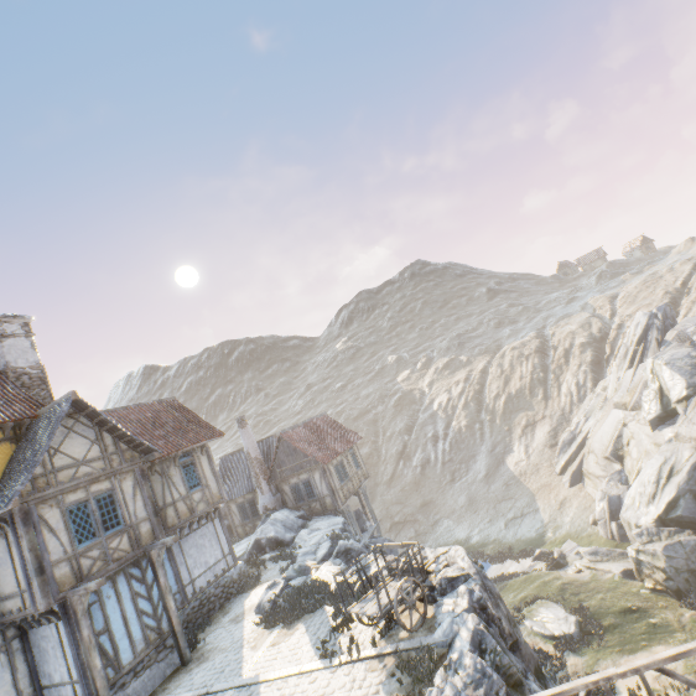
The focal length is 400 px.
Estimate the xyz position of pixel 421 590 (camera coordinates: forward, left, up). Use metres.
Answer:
(10.80, -2.01, -6.52)

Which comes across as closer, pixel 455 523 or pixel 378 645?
pixel 378 645

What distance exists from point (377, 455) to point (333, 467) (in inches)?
1212

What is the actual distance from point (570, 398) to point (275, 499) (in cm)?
3427

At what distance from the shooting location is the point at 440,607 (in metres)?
10.6

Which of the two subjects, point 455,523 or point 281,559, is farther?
point 455,523

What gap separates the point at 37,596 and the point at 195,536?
7.00 meters

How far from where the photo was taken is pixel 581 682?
17.2 feet

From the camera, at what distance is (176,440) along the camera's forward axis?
19.0 meters

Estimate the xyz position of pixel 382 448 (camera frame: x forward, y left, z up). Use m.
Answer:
(58.26, -5.11, -14.74)

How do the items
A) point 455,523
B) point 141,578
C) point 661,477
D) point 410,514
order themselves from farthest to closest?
point 410,514 → point 455,523 → point 661,477 → point 141,578

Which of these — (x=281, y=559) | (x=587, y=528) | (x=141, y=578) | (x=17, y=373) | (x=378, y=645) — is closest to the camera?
(x=378, y=645)

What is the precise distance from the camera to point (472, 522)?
37782 millimetres

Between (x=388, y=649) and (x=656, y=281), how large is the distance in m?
60.3

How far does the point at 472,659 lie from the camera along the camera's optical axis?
8.23m

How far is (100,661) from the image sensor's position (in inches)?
479

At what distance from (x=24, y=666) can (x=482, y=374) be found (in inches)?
2254

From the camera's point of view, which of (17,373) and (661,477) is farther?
(661,477)

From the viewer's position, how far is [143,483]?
51.4 ft

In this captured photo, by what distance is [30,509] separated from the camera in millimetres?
12455

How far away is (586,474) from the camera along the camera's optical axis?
108 ft

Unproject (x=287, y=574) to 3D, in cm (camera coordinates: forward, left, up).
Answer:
(1674, 243, -929)

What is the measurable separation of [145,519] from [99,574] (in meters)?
2.17
